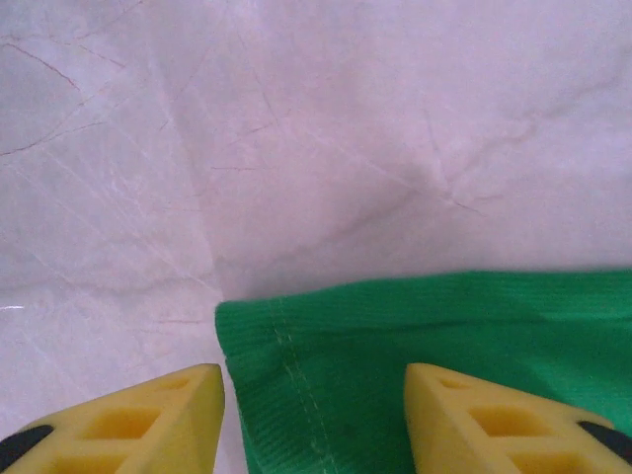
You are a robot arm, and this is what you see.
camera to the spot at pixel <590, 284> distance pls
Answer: 10.0 centimetres
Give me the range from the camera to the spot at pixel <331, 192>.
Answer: 11.2 centimetres
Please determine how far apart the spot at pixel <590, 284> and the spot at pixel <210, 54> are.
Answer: 12.3 centimetres
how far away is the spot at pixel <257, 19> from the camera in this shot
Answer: 11.1 centimetres
